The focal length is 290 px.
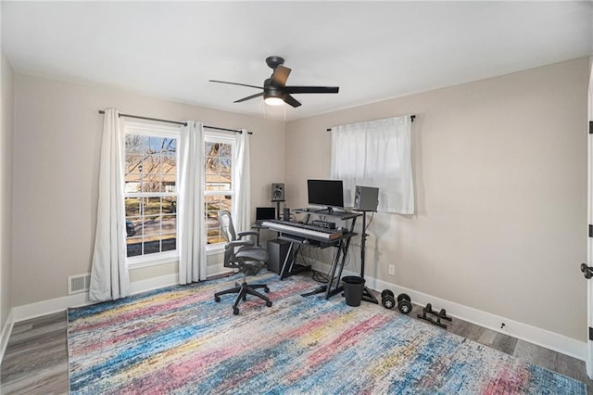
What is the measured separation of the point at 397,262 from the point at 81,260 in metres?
3.61

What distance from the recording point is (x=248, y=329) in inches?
107

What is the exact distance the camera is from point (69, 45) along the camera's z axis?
7.33 ft

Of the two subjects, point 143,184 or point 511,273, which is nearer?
point 511,273

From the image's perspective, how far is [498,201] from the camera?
2729 millimetres

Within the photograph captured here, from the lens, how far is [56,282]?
302 cm

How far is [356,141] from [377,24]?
200 centimetres

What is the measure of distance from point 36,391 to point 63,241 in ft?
5.23

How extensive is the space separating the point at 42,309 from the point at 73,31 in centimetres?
268

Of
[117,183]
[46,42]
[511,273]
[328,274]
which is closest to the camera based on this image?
[46,42]

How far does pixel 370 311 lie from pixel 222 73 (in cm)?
287

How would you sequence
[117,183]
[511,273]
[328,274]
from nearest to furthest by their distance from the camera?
[511,273]
[117,183]
[328,274]

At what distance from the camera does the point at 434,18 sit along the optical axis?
180cm

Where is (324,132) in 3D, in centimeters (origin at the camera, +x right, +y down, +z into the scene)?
(43, -98, 434)

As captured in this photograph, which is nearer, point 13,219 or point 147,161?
point 13,219

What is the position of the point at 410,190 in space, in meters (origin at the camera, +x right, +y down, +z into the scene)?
(1.31, -0.08, 3.32)

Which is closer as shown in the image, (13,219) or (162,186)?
(13,219)

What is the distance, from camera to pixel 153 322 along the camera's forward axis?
2.84 m

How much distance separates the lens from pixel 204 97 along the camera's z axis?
360 centimetres

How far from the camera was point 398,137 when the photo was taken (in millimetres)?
3402

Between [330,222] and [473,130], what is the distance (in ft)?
6.17

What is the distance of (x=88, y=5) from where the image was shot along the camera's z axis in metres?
1.70

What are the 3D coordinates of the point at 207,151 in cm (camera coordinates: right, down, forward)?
(-132, -68, 425)
